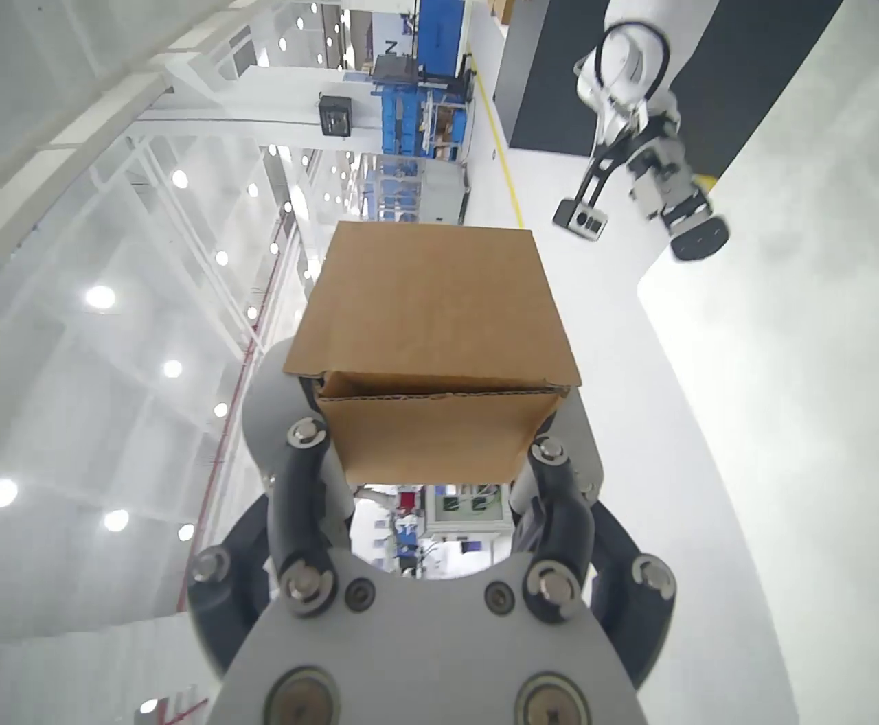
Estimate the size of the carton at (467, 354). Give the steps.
Actual span ≈ 8.5 cm
Edge pixels: (289, 350), (574, 357)
Span in the image = √((574 − 289)² + (357 − 350)²) = 285 px
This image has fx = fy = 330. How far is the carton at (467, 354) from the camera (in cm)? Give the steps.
Distance from the camera = focal length × actual span / span in the image = 330 × 8.5 / 285 = 9.8 cm
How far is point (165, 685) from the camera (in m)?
5.62
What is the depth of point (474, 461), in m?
0.12
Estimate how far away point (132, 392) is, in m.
5.64
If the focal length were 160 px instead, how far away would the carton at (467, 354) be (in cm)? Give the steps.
Distance from the camera = focal length × actual span / span in the image = 160 × 8.5 / 285 = 4.8 cm
